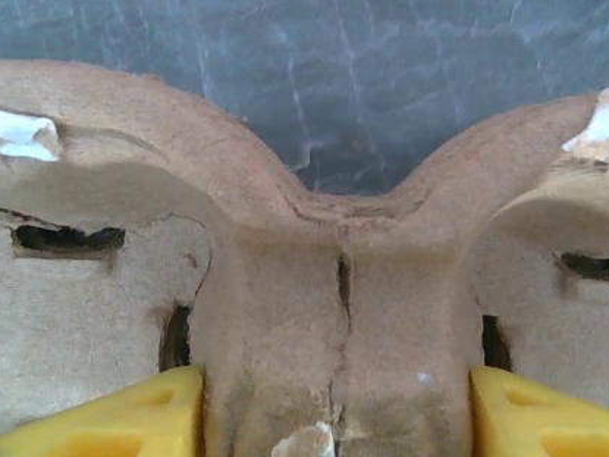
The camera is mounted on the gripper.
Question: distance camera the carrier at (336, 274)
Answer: 74 millimetres

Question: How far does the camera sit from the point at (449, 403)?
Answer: 75 millimetres

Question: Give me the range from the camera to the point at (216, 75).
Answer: 137 millimetres

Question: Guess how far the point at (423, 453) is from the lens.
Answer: 76 millimetres

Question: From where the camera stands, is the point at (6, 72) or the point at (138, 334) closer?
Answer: The point at (6, 72)

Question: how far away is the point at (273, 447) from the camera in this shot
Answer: 75 millimetres

